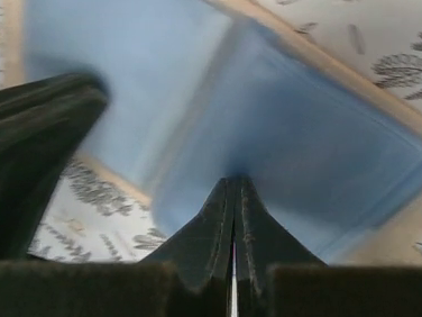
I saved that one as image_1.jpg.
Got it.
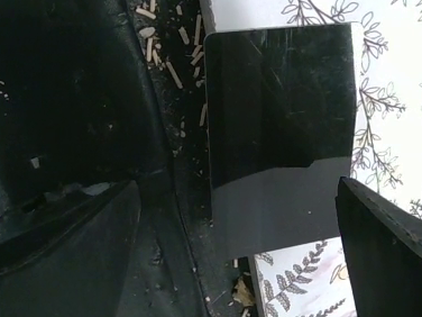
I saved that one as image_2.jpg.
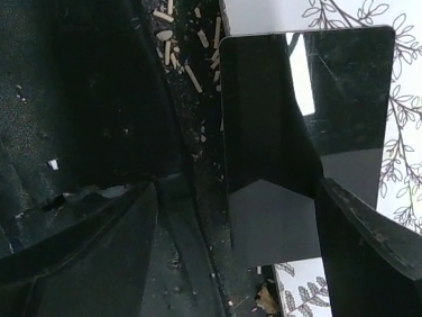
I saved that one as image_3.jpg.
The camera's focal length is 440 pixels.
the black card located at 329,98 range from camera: 13.6 centimetres
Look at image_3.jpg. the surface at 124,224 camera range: 11.0 centimetres
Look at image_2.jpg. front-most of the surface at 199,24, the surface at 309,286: The surface at 199,24
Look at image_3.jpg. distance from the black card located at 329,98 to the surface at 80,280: 9.1 centimetres
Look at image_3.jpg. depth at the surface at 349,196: 12.5 centimetres
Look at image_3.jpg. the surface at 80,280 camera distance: 8.2 centimetres
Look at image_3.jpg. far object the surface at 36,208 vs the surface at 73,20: The surface at 36,208
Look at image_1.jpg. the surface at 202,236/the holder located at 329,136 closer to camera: The surface at 202,236
